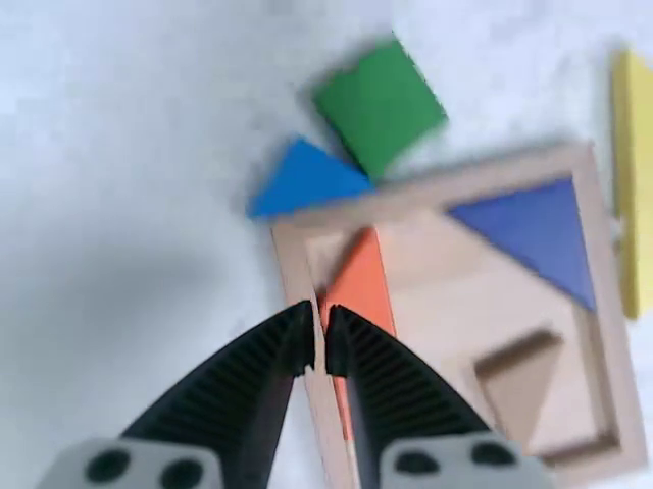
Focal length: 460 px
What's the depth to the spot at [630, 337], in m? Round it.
about 0.19 m
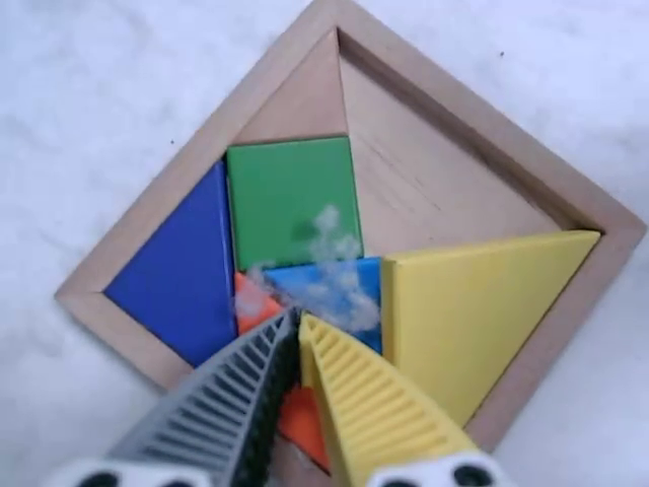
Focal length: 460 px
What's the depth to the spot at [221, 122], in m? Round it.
about 0.13 m
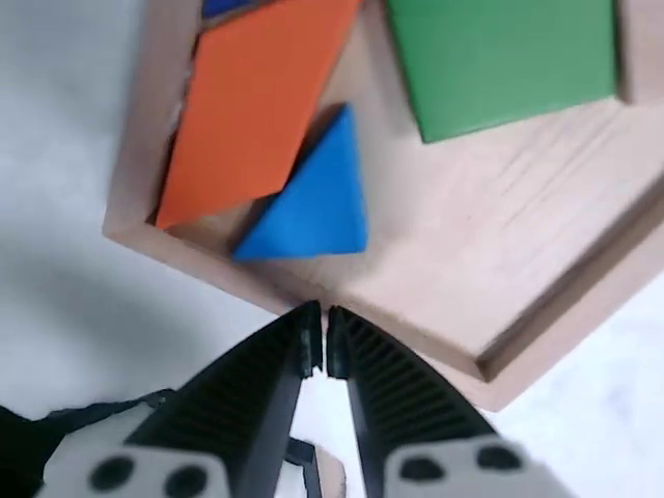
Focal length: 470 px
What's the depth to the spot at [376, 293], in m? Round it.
about 0.13 m
